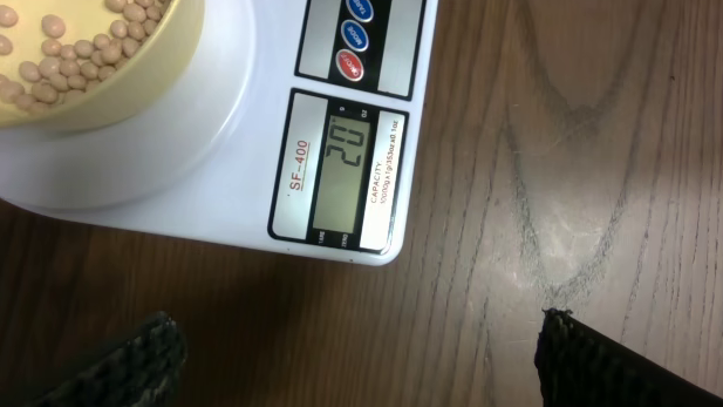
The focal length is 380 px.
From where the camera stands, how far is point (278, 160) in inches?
6.65

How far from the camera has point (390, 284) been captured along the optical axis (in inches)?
7.50

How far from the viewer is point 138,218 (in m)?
0.160

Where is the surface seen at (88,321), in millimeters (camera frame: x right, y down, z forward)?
(-130, 56, 180)

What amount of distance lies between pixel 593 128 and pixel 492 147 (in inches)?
2.27

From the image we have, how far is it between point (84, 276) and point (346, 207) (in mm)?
130

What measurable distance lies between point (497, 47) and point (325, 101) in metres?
0.100

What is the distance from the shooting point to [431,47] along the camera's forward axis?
0.200 m

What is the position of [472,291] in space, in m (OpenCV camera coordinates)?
(0.057, 0.045, 0.193)

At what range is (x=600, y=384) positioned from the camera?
72mm

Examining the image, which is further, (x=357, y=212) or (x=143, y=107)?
(x=357, y=212)

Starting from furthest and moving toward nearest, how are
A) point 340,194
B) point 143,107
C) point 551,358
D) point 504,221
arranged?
point 504,221
point 340,194
point 143,107
point 551,358

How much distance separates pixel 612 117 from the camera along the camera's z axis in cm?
20.4

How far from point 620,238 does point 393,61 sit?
0.151 meters

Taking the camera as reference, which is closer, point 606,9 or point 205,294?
point 205,294

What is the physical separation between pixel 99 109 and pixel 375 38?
4.68 inches

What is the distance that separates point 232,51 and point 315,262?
103 millimetres

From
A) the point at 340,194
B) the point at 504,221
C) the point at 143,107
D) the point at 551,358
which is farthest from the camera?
the point at 504,221

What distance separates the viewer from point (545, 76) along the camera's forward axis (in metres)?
0.203

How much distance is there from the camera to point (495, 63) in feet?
0.661

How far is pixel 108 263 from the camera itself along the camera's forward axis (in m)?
0.182

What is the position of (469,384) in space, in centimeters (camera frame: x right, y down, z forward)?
(5.4, 9.0, 18.9)

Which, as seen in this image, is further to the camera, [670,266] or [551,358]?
[670,266]
